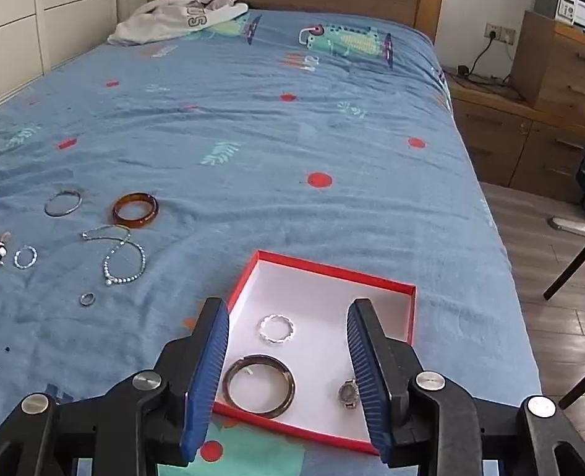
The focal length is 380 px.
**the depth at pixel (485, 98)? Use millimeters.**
1434

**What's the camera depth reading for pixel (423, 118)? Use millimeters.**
975

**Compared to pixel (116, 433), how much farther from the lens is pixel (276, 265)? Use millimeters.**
421

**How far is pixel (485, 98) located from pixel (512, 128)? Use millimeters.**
201

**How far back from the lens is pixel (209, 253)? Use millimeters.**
519

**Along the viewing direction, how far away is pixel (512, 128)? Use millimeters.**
1479

